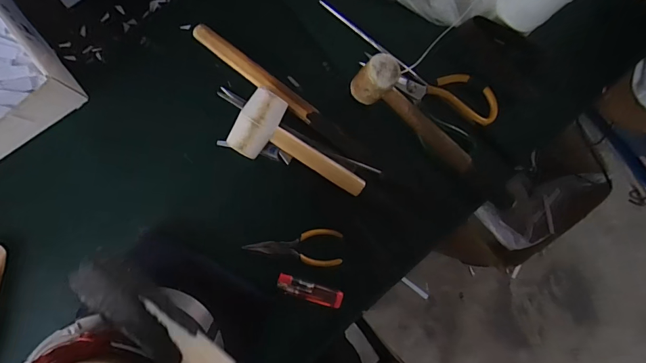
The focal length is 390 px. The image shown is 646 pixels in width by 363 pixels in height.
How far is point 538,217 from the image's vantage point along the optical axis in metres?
0.946

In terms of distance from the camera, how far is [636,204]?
1.011 metres

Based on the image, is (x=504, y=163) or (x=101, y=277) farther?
(x=504, y=163)

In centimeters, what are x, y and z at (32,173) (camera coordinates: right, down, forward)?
(-35.1, -1.0, 46.6)

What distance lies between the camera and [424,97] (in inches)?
20.15

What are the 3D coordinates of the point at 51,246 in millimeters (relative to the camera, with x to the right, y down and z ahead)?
(-328, 78, 467)

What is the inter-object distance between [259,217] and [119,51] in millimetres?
269

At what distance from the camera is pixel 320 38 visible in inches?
20.43

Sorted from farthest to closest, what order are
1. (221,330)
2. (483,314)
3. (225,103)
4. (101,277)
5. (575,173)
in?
(483,314), (575,173), (225,103), (221,330), (101,277)

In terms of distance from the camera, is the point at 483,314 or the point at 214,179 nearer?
the point at 214,179

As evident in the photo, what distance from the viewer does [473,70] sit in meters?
0.514

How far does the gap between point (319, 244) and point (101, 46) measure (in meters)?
0.366

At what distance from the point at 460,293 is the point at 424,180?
1.001 metres

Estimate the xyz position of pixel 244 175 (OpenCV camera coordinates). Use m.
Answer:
(-0.099, -0.008, 0.489)

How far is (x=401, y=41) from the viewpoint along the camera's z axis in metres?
0.523

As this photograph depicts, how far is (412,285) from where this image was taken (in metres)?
1.327

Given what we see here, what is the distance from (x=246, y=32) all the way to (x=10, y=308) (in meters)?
0.441

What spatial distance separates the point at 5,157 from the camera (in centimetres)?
45.7

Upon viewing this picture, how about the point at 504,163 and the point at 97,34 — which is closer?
the point at 97,34

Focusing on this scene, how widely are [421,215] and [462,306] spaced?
3.301ft

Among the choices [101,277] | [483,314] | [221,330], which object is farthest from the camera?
[483,314]

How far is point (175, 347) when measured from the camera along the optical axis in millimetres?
280

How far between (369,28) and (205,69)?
226mm
